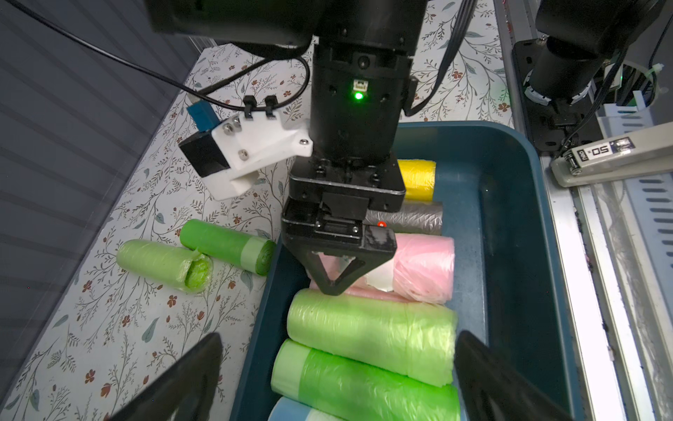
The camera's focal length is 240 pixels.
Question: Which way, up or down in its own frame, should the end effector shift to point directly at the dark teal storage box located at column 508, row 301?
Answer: Down.

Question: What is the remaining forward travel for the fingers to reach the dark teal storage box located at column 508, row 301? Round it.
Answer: 4 inches.

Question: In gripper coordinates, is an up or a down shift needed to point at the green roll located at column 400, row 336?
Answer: Down.

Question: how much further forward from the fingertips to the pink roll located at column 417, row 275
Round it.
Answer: 3 inches.

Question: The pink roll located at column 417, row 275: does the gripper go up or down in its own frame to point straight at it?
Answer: Down.

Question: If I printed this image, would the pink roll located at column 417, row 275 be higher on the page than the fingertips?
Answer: Yes.

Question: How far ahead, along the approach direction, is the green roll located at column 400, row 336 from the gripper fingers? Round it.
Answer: 2 inches.

